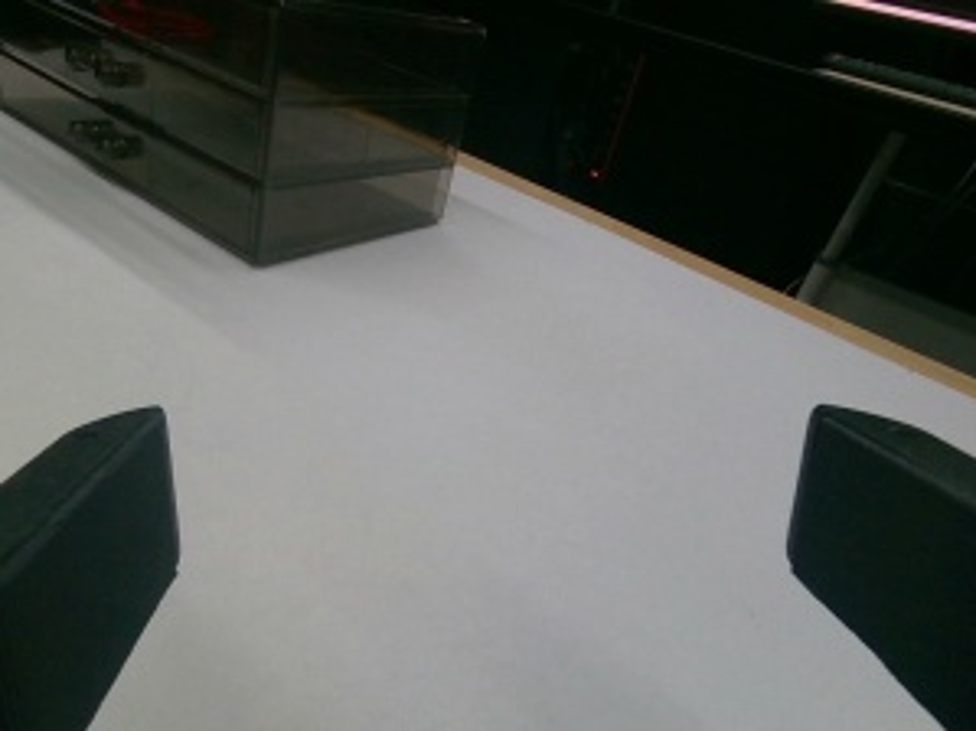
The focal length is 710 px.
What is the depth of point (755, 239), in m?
1.767
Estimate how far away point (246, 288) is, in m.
0.289
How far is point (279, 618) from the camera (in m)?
0.160
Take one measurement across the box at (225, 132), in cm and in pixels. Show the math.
Actual span: about 22.6 cm
Edge pixels: (40, 132), (461, 132)
Span in the image = 461 - 40 = 421 px
